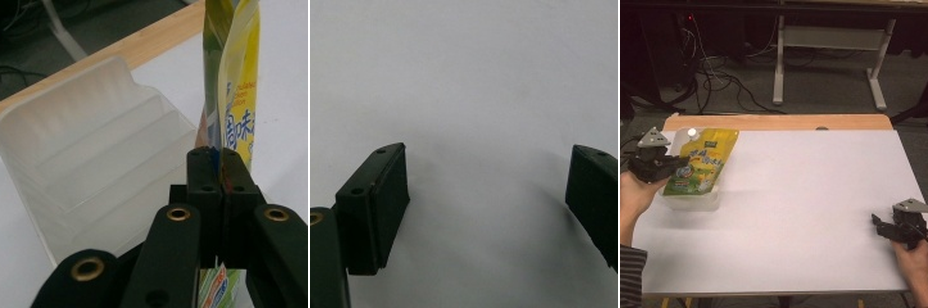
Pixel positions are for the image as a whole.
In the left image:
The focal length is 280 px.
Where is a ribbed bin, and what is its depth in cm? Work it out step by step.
Location: (85, 148)
Opposite edges: (24, 202), (186, 119)
Span in the image = sqrt((186 - 24)^2 + (202 - 119)^2) = 182 px
Physical span: about 15.1 cm
Depth = focal length * physical span / span in the image = 280 * 15.1 / 182 = 23.2 cm
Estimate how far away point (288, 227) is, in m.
0.067
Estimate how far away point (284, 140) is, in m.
0.301
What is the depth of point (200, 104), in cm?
33.4
